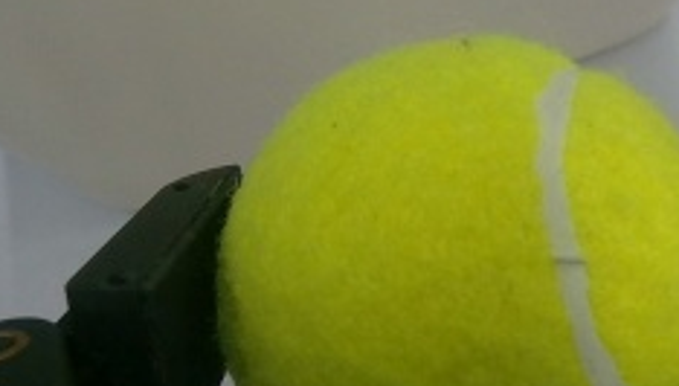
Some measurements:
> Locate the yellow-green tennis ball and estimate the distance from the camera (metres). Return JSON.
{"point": [483, 294], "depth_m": 0.07}
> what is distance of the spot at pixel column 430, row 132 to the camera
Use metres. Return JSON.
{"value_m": 0.07}
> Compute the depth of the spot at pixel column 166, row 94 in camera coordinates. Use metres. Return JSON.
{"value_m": 0.18}
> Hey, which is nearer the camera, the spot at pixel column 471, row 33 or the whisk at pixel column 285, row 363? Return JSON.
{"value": null}
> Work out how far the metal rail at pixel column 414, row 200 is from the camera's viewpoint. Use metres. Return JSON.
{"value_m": null}
